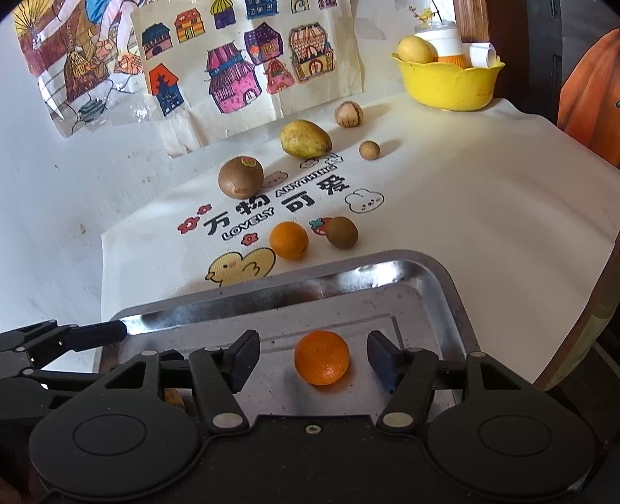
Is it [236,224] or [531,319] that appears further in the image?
[236,224]

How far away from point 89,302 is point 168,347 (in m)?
0.414

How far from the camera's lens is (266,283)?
0.216 m

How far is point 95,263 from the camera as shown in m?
0.425

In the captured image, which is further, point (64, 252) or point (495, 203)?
point (64, 252)

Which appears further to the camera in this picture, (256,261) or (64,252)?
(64,252)

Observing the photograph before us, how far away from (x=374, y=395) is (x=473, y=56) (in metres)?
0.548

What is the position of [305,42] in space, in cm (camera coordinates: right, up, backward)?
(-1.2, 36.8, -37.1)

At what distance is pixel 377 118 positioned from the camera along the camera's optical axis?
437 millimetres

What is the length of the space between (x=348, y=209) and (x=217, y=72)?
0.981 feet

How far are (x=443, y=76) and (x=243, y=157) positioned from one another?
0.332m

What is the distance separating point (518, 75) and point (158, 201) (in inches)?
32.04

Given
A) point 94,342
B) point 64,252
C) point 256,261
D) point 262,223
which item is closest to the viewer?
point 94,342

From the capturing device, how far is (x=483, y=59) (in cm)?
34.0

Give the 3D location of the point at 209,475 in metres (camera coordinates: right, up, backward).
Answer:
(-0.019, -0.037, -0.040)

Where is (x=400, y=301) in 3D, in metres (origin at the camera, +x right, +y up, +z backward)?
(0.062, -0.024, -0.200)

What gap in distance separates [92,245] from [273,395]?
448mm

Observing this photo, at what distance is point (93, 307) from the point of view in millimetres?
470

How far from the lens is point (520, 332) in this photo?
0.168m

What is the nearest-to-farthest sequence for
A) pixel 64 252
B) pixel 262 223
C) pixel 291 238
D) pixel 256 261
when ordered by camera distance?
pixel 291 238 → pixel 256 261 → pixel 262 223 → pixel 64 252

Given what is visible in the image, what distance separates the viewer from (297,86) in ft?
1.354

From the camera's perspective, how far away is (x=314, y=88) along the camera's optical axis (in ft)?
1.410

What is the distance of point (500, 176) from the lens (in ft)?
0.921
